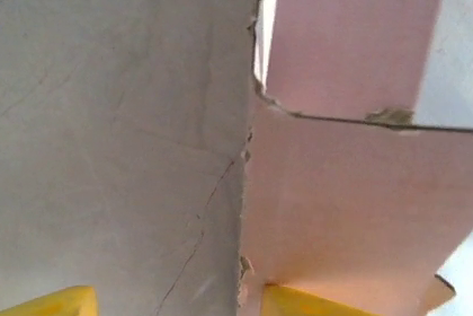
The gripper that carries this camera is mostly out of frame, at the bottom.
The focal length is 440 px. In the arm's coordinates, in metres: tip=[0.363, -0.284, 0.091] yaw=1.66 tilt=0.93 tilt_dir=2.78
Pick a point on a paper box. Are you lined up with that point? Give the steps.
Paper box: at (364, 195)
Going straight down, the gripper lands at: (75, 309)
Gap right in the image: about 0.008 m
Gap up in the image: about 0.016 m
Image right, in the arm's axes = (cos(yaw), sin(yaw)) = (cos(1.66), sin(1.66)) = (-0.089, 0.996)
Image up, in the arm's axes = (-sin(yaw), cos(yaw)) = (-0.996, -0.089)
Move = gap right * image right + gap up * image up = 0.008 * (-0.089, 0.996) + 0.016 * (-0.996, -0.089) = (-0.017, 0.007) m
Goal = tip + move = (0.363, -0.284) + (-0.017, 0.007) = (0.346, -0.277) m
Length of the move = sqrt((-0.017)^2 + 0.007^2) = 0.018 m
Lined up (within 0.02 m)? 0.018 < 0.02, so yes
